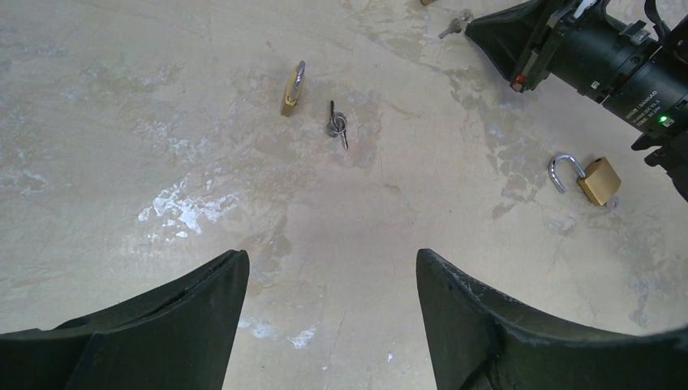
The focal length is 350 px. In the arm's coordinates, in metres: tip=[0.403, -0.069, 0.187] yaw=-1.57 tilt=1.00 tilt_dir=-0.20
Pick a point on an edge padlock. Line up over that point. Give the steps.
Edge padlock: pixel (293, 88)
Going straight down, the gripper lands at: (280, 251)
Gap right in the picture: about -0.001 m
Gap up in the picture: about 0.129 m
Picture right, in the arm's axes = (cos(yaw), sin(yaw)) = (cos(-1.57), sin(-1.57)) = (0.001, -1.000)
Picture up, in the arm's axes = (-sin(yaw), cos(yaw)) = (1.000, 0.001)
Move = gap right * picture right + gap up * picture up = -0.001 * (0.001, -1.000) + 0.129 * (1.000, 0.001) = (0.129, 0.001) m
Goal = tip + move = (0.403, -0.069) + (0.129, 0.001) = (0.532, -0.068) m
Distance to move = sqrt(0.129^2 + 0.001^2) = 0.129 m
Lined up before moving (within 0.02 m)? 0.129 >= 0.02, so no
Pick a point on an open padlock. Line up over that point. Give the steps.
Open padlock: pixel (587, 177)
Going straight down, the gripper lands at: (280, 251)
Gap right in the picture: about 0.355 m
Gap up in the picture: about 0.087 m
Picture right, in the arm's axes = (cos(yaw), sin(yaw)) = (cos(-1.57), sin(-1.57)) = (0.001, -1.000)
Picture up, in the arm's axes = (-sin(yaw), cos(yaw)) = (1.000, 0.001)
Move = gap right * picture right + gap up * picture up = 0.355 * (0.001, -1.000) + 0.087 * (1.000, 0.001) = (0.087, -0.355) m
Goal = tip + move = (0.403, -0.069) + (0.087, -0.355) = (0.490, -0.424) m
Distance to move = sqrt(0.087^2 + (-0.355)^2) = 0.366 m
Lined up before moving (within 0.02 m)? 0.366 >= 0.02, so no
